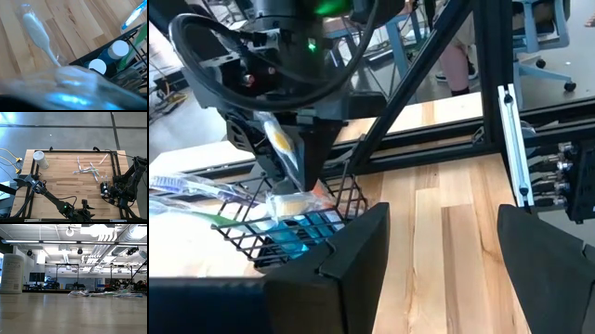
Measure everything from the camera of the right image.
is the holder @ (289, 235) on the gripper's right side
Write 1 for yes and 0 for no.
0
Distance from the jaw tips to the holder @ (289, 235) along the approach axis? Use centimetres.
20.1 cm.
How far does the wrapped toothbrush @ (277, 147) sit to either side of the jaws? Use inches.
5.5 in to the left.
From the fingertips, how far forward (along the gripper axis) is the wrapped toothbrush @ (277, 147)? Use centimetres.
17.3 cm.
